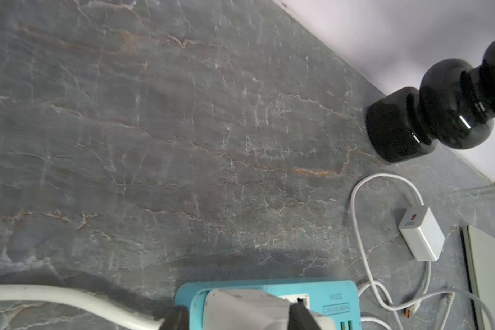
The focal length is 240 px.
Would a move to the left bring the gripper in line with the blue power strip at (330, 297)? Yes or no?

No

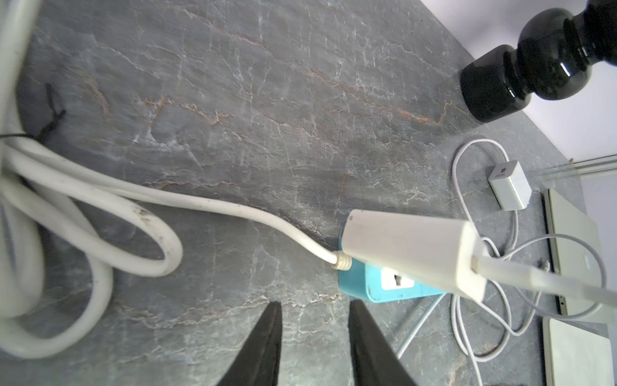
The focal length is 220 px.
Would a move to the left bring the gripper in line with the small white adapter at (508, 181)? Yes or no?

No

